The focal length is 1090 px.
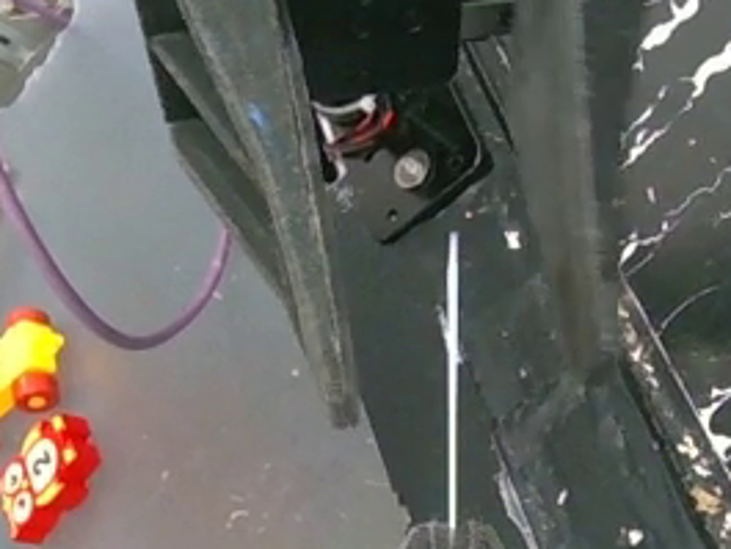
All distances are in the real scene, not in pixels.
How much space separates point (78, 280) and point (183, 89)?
1.694 feet

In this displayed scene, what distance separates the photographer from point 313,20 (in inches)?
8.37

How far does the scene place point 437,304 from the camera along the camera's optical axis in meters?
0.50

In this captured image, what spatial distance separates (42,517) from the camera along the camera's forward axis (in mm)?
626

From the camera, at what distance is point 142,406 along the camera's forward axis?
617 millimetres

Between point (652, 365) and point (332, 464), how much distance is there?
0.544ft

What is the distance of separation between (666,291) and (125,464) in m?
0.33

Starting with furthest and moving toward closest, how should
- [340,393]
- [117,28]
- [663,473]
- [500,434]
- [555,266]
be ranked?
[117,28], [500,434], [663,473], [555,266], [340,393]

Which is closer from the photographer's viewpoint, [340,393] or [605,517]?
[340,393]

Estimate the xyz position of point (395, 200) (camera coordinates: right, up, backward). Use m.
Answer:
(0.015, 0.035, -0.533)

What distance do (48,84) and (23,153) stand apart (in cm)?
5.3

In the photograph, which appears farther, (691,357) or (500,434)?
(500,434)

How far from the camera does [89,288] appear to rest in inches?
27.11

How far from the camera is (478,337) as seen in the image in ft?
1.57

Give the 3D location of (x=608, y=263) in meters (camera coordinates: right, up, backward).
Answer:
(0.040, 0.002, -0.176)

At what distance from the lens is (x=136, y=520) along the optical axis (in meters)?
0.59

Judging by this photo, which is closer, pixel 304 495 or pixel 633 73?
pixel 633 73

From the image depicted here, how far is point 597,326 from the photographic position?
178 mm

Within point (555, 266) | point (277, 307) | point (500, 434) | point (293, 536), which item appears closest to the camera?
point (555, 266)

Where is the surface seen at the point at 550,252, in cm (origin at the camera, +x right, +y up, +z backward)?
(3.5, 0.4, -20.3)

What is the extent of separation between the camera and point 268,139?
0.561ft

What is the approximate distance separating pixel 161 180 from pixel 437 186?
223 mm

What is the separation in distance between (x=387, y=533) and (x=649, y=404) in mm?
133
